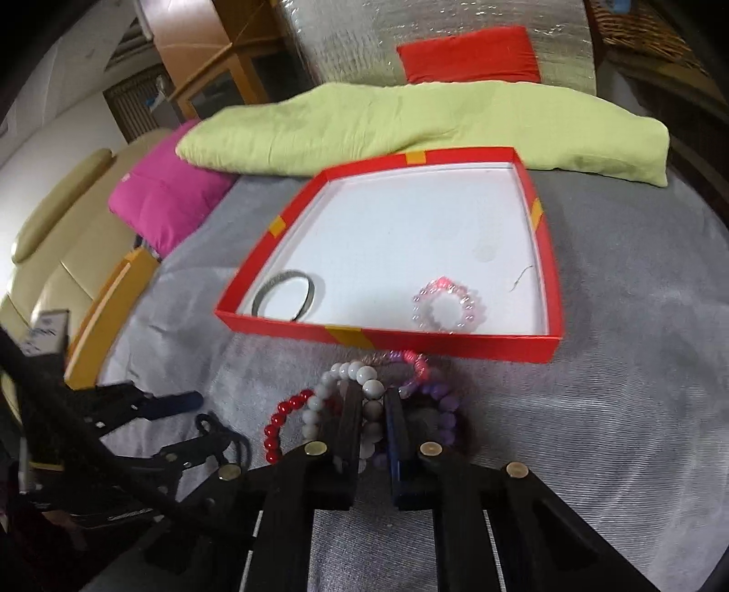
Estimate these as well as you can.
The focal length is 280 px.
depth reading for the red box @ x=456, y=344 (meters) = 0.152
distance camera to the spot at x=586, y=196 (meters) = 0.221
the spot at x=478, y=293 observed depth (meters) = 0.184
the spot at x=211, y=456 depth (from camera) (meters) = 0.172
